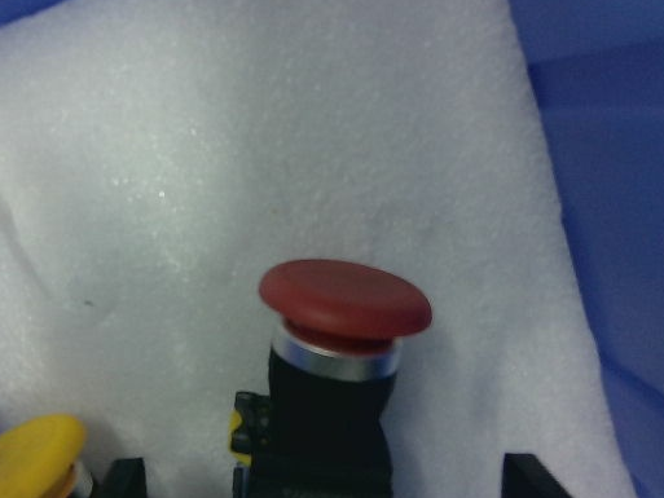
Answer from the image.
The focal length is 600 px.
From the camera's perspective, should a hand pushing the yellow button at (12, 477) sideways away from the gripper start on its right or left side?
Right.

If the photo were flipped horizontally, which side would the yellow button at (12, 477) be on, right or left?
Right.

